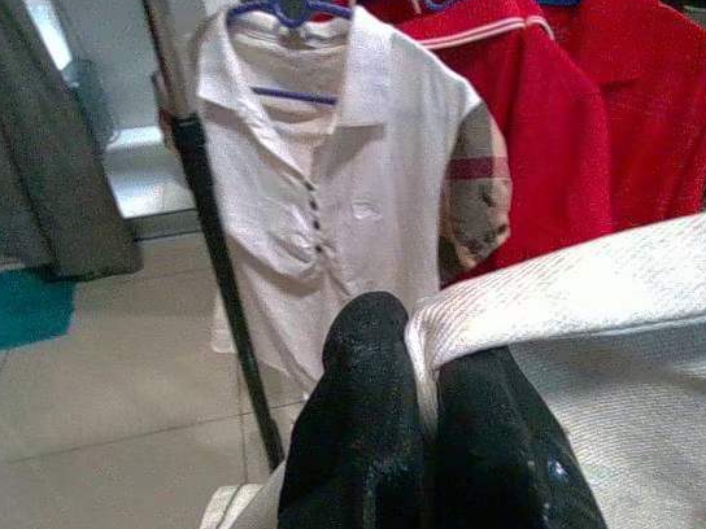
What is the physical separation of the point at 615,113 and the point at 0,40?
1.11m

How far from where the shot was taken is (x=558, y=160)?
47.9 cm

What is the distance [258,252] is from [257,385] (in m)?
0.23

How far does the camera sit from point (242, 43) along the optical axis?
496 mm

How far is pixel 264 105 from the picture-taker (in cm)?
52.5

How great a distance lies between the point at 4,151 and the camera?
3.786 ft

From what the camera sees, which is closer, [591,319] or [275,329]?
[591,319]

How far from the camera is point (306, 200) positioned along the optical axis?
0.57 m

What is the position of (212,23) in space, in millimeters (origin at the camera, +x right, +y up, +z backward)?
(-129, 221, -491)

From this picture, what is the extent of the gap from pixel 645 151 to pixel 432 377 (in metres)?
0.54

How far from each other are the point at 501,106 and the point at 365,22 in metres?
0.15

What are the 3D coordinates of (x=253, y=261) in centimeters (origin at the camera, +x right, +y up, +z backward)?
(-12.0, 0.3, -63.8)

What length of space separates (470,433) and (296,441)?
2.4cm

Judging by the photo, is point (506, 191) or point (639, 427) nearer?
point (639, 427)

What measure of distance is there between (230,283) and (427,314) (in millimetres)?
559

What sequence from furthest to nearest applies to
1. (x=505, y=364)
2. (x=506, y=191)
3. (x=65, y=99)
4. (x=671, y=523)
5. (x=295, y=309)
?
1. (x=65, y=99)
2. (x=295, y=309)
3. (x=506, y=191)
4. (x=671, y=523)
5. (x=505, y=364)

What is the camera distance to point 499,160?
1.443 feet

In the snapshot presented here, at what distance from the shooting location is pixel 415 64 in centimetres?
42.9

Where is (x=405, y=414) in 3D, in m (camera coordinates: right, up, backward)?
(0.006, -0.019, -0.065)

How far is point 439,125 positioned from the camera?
0.45 meters

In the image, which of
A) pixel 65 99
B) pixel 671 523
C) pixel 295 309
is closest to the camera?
pixel 671 523

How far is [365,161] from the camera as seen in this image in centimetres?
49.8
